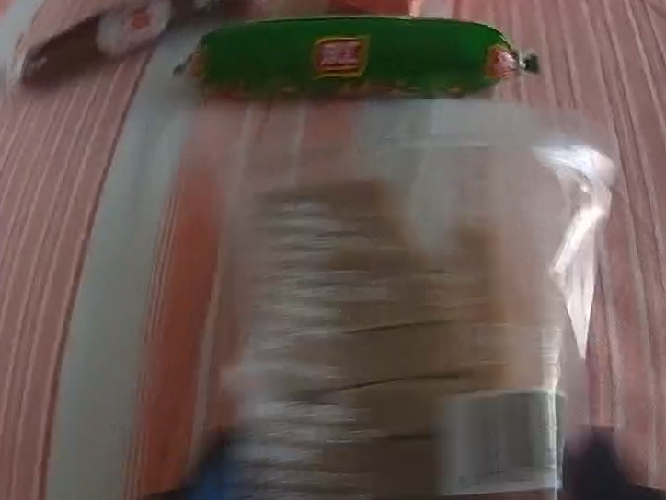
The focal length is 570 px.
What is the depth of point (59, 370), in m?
0.131
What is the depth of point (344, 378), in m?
0.102
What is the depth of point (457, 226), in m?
0.110
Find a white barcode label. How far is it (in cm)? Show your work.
Position in the image: (504, 438)
Edges: (442, 444), (560, 439)
Apparent size = √((560 - 442)² + (444 - 439)²) = 118 px
True size ≈ 2.1 cm
Depth = focal length · true size / apparent size = 570 · 2.1 / 118 = 10.1 cm
